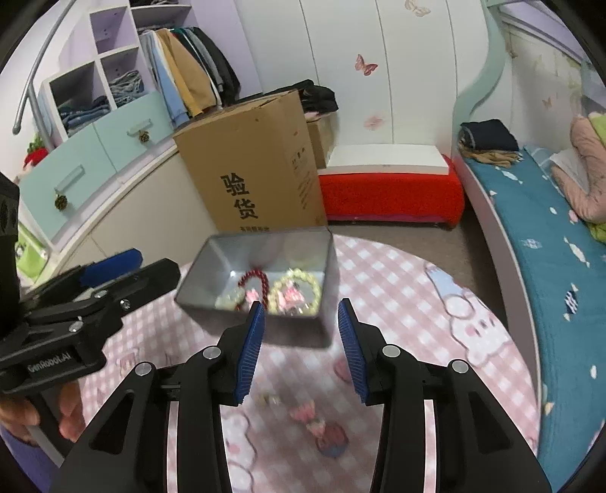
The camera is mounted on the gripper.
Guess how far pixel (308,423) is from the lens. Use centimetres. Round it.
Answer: About 16 cm
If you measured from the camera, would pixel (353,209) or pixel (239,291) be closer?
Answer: Pixel (239,291)
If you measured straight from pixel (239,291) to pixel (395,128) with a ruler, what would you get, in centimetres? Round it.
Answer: About 135 cm
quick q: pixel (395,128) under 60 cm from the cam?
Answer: No
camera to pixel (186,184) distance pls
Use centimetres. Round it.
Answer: About 91 cm
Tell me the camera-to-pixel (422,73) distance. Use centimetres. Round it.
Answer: About 86 cm
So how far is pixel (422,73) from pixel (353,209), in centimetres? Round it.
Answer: About 91 cm
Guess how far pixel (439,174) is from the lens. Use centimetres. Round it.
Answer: About 98 cm
